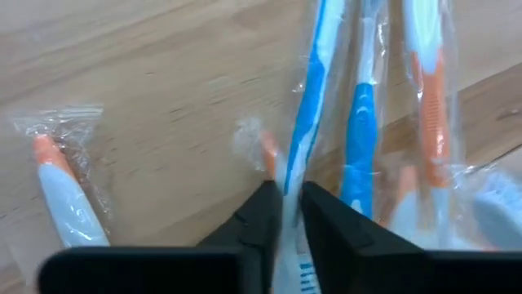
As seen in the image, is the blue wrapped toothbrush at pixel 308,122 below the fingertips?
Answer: No
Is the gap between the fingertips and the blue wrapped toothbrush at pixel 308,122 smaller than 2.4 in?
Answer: Yes
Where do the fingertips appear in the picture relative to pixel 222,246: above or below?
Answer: Above
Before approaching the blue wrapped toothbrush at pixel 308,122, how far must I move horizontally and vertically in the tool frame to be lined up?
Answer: Right: 0.3 in / up: 1.1 in
